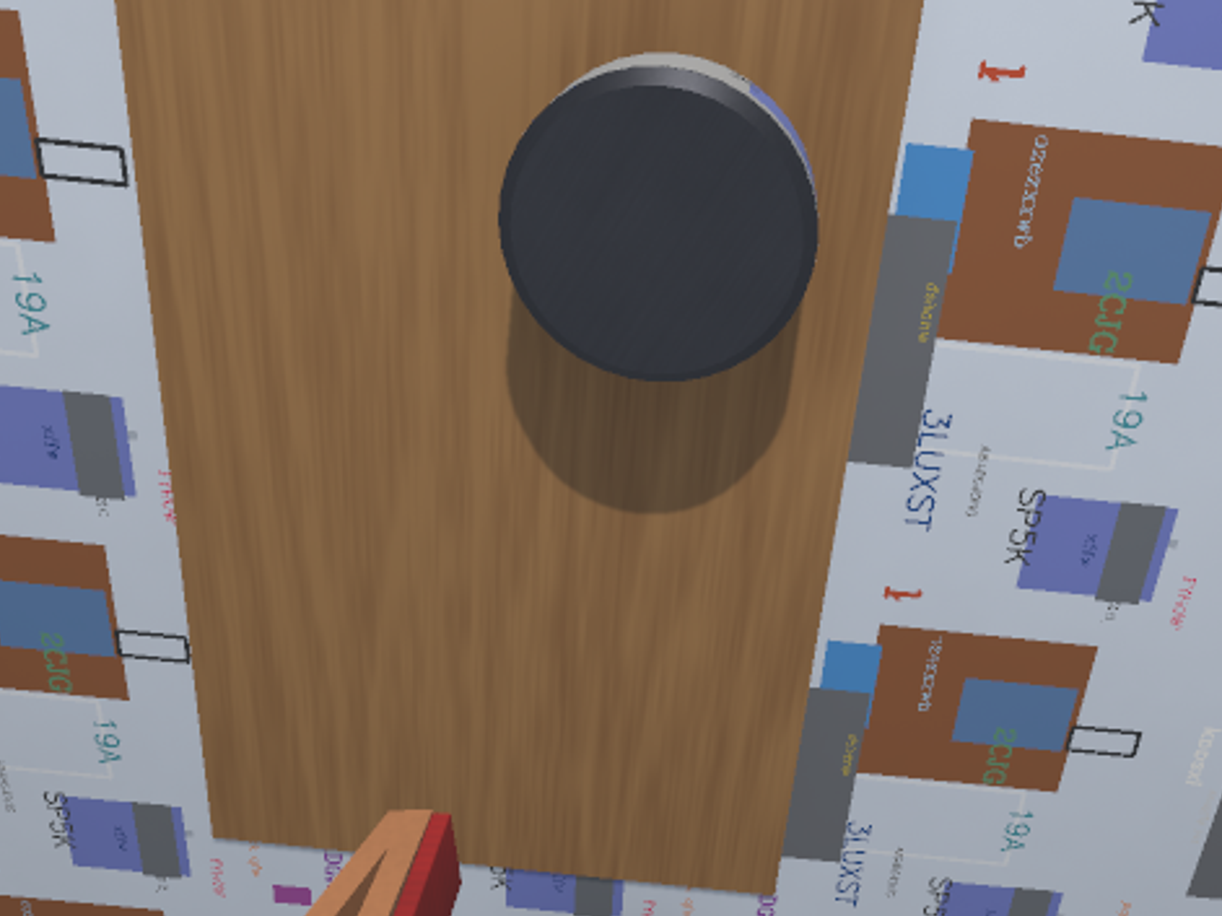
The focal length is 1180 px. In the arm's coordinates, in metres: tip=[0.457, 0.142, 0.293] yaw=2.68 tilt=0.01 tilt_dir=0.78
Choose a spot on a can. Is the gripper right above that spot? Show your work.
Can: pixel (660, 219)
Going straight down, the gripper lands at: (821, 178)
Error right in the picture ≈ -0.043 m
Error up in the picture ≈ -0.003 m
Picture right, in the arm's axes = (cos(yaw), sin(yaw)) = (cos(2.68), sin(2.68)) = (-0.895, 0.445)
Picture up, in the arm's axes = (-sin(yaw), cos(yaw)) = (-0.445, -0.895)
Move = error right × picture right + error up × picture up = -0.043 × (-0.895, 0.445) + (-0.003) × (-0.445, -0.895) = (0.040, -0.016) m
Goal = tip + move = (0.457, 0.142) + (0.040, -0.016) = (0.497, 0.126) m
Distance to move = √(0.040² + (-0.016)²) = 0.043 m
Lined up (within 0.02 m)? 0.043 ≥ 0.02, so no
